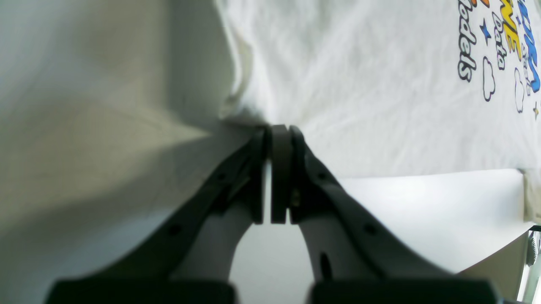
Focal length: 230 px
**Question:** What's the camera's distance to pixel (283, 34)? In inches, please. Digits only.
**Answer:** 4.8

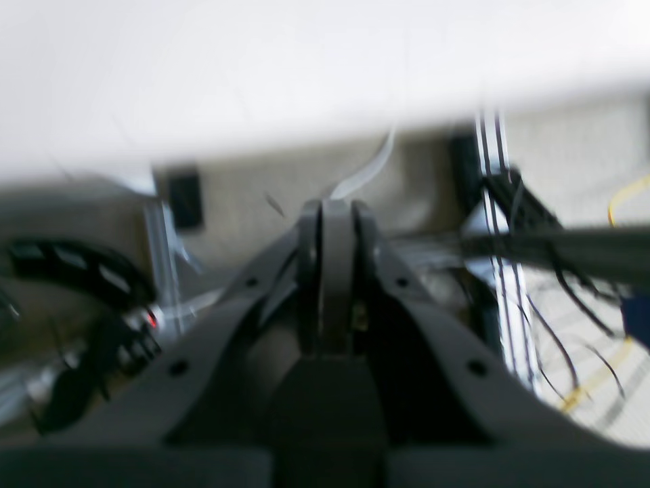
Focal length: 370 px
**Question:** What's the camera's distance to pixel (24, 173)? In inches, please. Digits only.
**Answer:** 6.7

